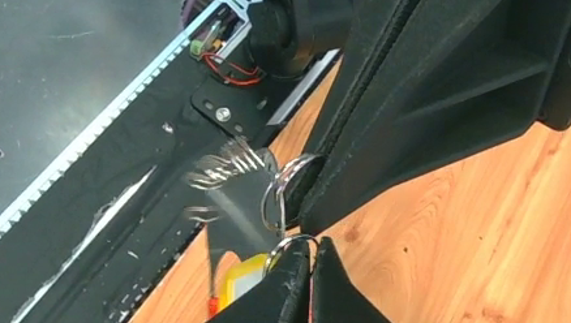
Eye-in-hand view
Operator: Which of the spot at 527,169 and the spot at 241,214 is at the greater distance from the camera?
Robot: the spot at 527,169
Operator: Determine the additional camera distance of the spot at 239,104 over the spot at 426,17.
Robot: 41.8 cm
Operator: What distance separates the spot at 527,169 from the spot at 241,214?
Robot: 32.6 cm
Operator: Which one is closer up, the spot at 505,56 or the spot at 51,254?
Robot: the spot at 505,56
